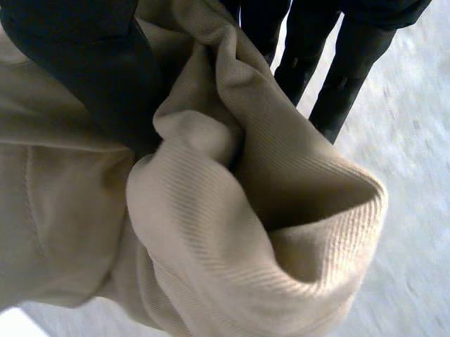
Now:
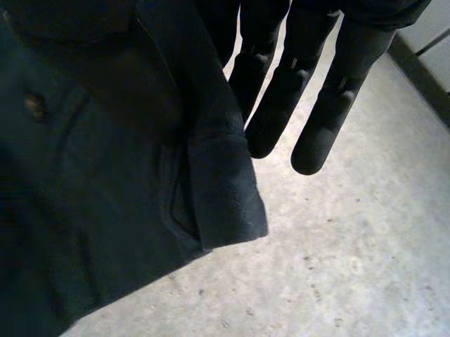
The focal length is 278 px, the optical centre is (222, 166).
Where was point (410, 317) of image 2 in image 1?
out of view
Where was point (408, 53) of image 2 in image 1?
out of view
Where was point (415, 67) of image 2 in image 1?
out of view
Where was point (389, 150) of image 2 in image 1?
out of view
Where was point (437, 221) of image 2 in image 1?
out of view
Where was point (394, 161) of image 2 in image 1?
out of view
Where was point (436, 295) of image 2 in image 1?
out of view
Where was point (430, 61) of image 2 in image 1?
out of view
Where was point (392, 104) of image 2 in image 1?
out of view
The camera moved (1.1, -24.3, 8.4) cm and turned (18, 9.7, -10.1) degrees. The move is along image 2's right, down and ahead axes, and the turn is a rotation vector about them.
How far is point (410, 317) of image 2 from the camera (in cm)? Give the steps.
Same point in image 1: out of view, so can't triangulate
Depth by eye ≈ 69.4 cm
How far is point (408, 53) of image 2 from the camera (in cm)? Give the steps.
Same point in image 1: out of view, so can't triangulate
Depth by eye ≈ 113.9 cm
